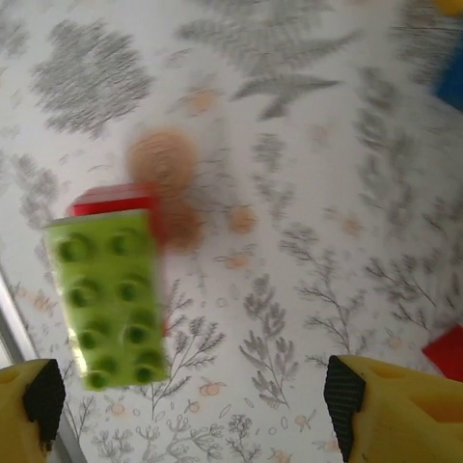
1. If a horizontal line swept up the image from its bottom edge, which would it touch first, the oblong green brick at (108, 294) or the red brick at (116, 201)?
the oblong green brick
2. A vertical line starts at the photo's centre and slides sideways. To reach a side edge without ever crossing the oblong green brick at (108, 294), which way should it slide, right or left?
right
